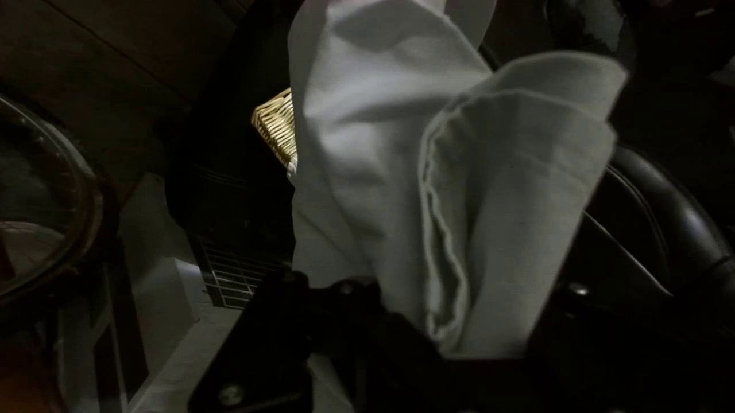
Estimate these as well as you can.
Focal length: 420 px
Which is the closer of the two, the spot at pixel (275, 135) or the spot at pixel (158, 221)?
spot at pixel (275, 135)

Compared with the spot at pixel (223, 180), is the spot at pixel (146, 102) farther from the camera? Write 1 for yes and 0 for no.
1

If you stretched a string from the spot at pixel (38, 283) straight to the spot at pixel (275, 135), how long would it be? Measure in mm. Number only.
446

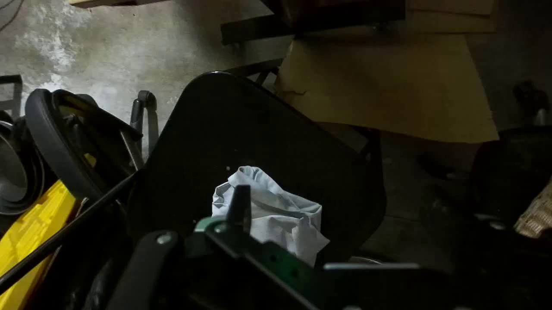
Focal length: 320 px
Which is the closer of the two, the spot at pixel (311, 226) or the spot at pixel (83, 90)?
spot at pixel (311, 226)

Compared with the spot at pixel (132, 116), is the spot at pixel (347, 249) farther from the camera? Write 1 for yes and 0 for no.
0

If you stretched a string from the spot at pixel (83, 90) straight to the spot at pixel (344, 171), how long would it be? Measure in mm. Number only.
1355

